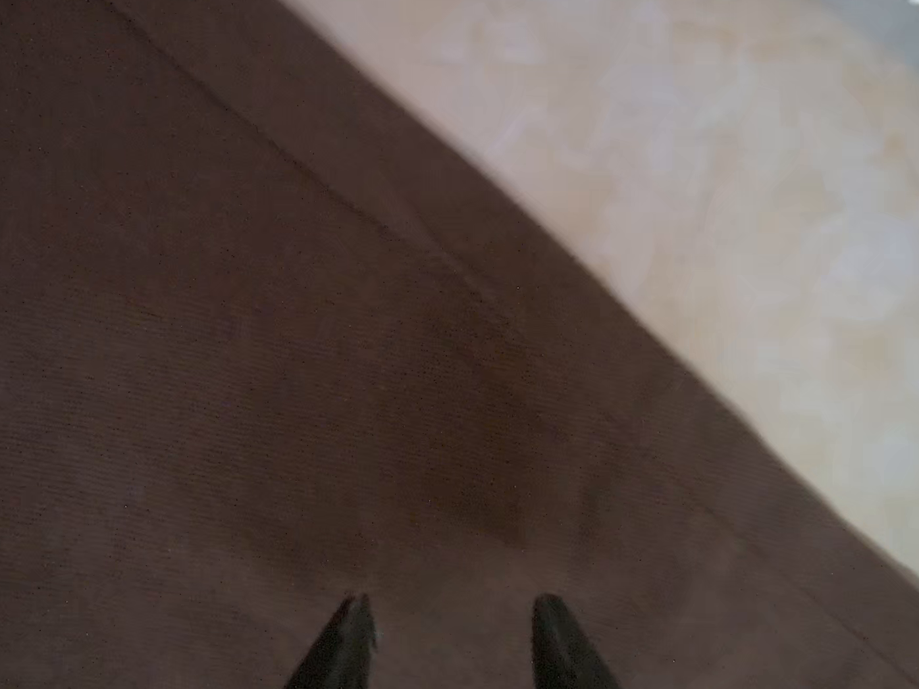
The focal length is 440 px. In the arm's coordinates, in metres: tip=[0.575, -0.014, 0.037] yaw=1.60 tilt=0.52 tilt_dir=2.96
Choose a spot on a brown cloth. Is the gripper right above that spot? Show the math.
Brown cloth: pixel (215, 370)
Going straight down, the gripper lands at: (440, 585)
Error right in the image ≈ -0.055 m
Error up in the image ≈ 0.052 m
Image right, in the arm's axes = (cos(yaw), sin(yaw)) = (cos(1.60), sin(1.60)) = (-0.029, 1.000)
Image up, in the arm's axes = (-sin(yaw), cos(yaw)) = (-1.000, -0.029)
Move = error right · image right + error up · image up = -0.055 · (-0.029, 1.000) + 0.052 · (-1.000, -0.029) = (-0.050, -0.057) m
Goal = tip + move = (0.575, -0.014) + (-0.050, -0.057) = (0.525, -0.071) m
Length of the move = √((-0.050)² + (-0.057)²) = 0.076 m
Lined up (within 0.02 m)? 0.076 ≥ 0.02, so no
